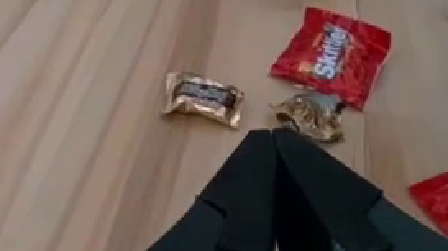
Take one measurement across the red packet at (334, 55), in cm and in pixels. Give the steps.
True span ≈ 6.7 cm
Endpoints: (292, 38), (377, 72)
Span in pixels = sqrt((377 - 292)^2 + (72 - 38)^2) = 92 px
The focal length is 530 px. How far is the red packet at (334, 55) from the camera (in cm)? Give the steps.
Distance from the camera = focal length * true span / span in pixels = 530 * 6.7 / 92 = 38.6 cm
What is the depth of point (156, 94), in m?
0.35
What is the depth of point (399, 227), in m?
0.07
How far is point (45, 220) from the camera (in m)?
0.28
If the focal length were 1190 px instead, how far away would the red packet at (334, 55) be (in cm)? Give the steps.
Distance from the camera = focal length * true span / span in pixels = 1190 * 6.7 / 92 = 86.7 cm
